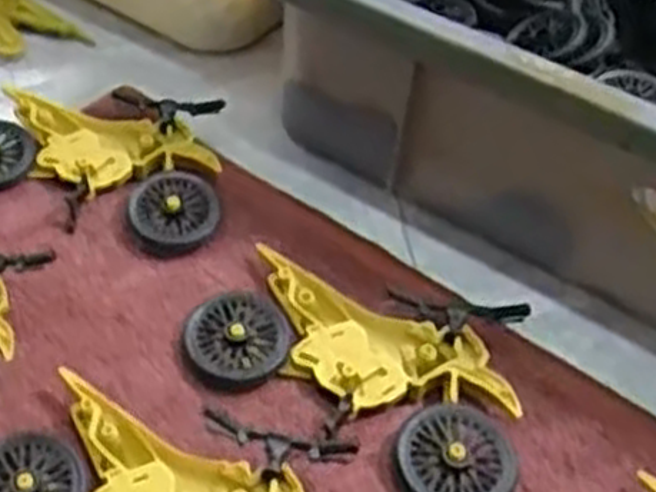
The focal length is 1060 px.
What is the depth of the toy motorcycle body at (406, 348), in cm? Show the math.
Edge pixels: (257, 244), (520, 418)
True size ≈ 11.2 cm
Apparent size = √((520 - 257)² + (418 - 244)²) = 315 px
Depth = focal length × true size / apparent size = 1060 × 11.2 / 315 = 37.7 cm
